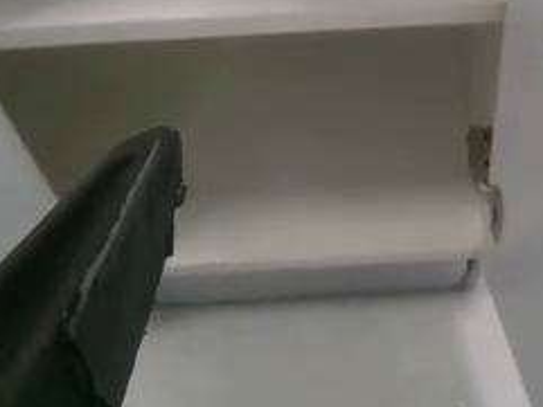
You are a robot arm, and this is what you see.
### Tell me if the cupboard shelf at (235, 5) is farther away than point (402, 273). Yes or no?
No

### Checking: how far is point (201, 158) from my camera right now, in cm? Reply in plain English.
The depth of point (201, 158) is 76.9 cm.

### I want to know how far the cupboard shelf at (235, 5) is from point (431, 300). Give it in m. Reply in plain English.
From the cupboard shelf at (235, 5) to point (431, 300) it is 0.397 m.

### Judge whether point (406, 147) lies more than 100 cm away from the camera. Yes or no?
No

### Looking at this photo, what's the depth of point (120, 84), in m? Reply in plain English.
The distance from the camera to point (120, 84) is 0.850 m.

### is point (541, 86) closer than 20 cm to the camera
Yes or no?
No

